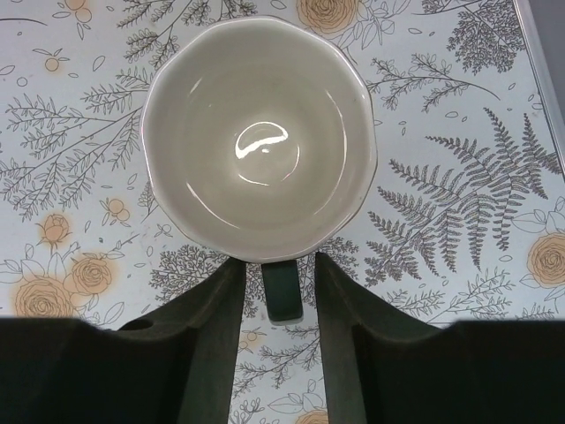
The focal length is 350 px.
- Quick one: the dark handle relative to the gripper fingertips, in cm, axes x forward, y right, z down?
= (-1.0, 0.1, 0.7)
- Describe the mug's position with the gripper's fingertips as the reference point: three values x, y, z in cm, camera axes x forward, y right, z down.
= (-1.0, -0.8, -5.4)
